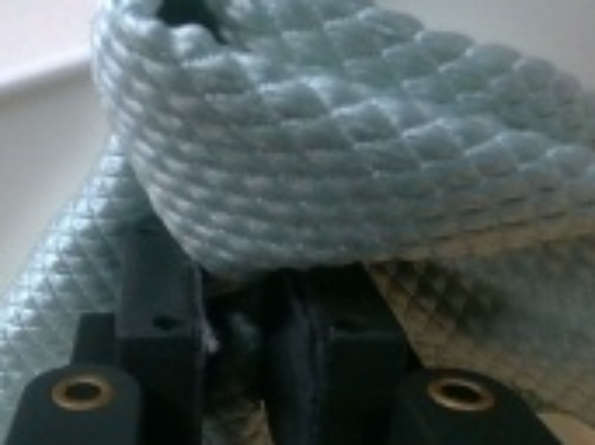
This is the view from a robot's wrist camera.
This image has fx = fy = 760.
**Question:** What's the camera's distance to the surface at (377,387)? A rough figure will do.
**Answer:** 8 cm

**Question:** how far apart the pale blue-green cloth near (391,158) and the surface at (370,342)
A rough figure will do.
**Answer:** 2 cm

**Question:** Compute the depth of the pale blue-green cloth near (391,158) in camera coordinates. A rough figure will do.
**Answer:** 8 cm

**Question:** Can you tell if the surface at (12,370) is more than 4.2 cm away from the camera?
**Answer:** yes

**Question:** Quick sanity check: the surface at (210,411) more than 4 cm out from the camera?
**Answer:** yes

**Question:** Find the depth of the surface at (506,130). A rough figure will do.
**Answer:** 9 cm

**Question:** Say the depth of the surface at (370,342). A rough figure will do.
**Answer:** 8 cm

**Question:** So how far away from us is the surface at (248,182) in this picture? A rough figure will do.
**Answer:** 8 cm

